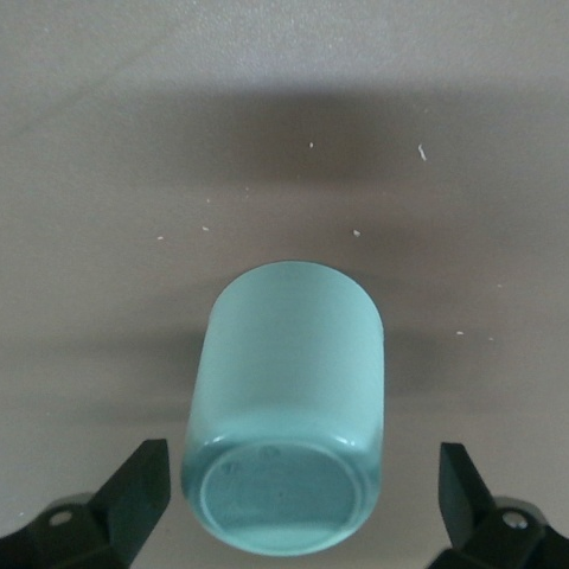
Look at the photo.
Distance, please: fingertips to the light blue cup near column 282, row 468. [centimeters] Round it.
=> 5 cm
